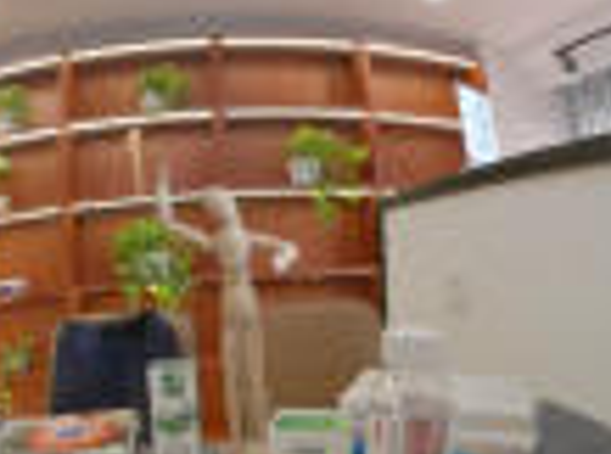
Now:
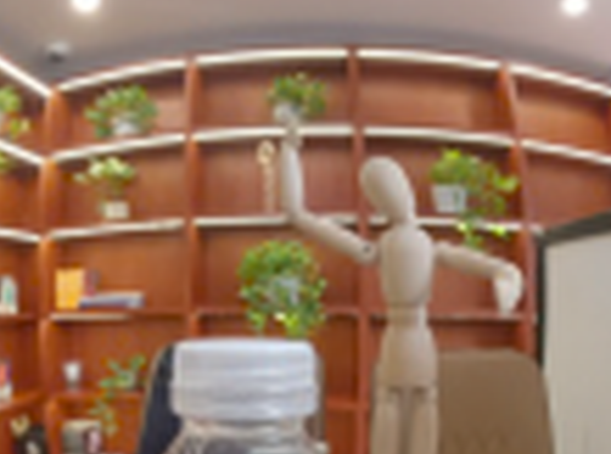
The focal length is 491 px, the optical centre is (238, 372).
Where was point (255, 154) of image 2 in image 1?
[124, 141]
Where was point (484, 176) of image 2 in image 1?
[337, 149]
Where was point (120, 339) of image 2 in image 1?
[8, 324]
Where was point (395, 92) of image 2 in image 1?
[254, 76]
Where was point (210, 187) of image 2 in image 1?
[83, 175]
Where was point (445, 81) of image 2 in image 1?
[302, 63]
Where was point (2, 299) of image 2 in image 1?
out of view
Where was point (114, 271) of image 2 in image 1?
out of view
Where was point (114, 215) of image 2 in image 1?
out of view
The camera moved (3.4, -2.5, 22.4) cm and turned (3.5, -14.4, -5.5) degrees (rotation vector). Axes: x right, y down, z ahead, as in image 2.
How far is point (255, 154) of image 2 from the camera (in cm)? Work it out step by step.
In image 1: (124, 141)
Lens distortion: too large to triangulate
Depth ≈ 218.8 cm
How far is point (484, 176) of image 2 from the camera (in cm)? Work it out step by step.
In image 1: (337, 149)
Lens distortion: too large to triangulate
Depth ≈ 182.1 cm
